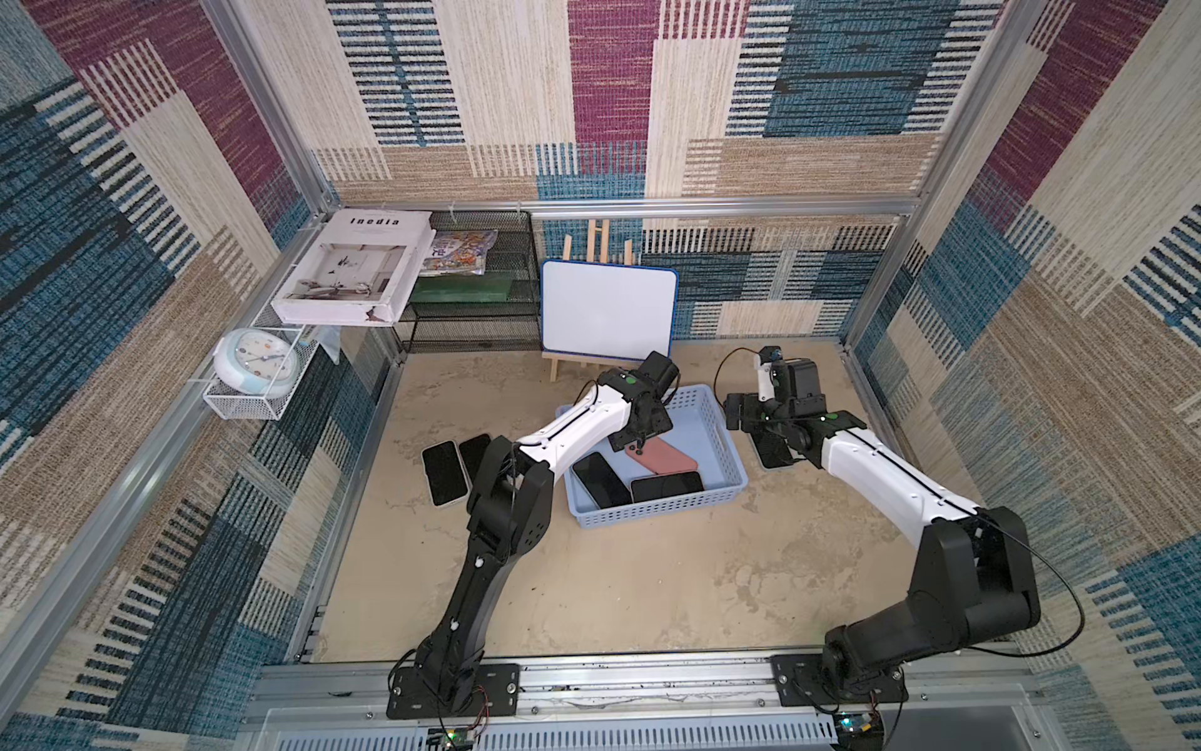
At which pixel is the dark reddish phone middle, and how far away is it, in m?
(770, 457), 1.012 m
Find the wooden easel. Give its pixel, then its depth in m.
(603, 229), 0.987 m
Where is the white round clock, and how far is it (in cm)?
(262, 364), 67.7 cm
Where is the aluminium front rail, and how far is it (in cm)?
(949, 701), 73.6 cm
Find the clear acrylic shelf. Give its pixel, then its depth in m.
(253, 407), 0.673 m
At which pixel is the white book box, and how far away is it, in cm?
(363, 265), 76.7 cm
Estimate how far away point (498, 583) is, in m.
0.621
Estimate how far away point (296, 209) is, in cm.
89.0
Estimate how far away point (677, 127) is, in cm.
85.4
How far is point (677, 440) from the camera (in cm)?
103.9
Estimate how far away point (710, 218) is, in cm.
100.3
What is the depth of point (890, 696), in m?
0.734
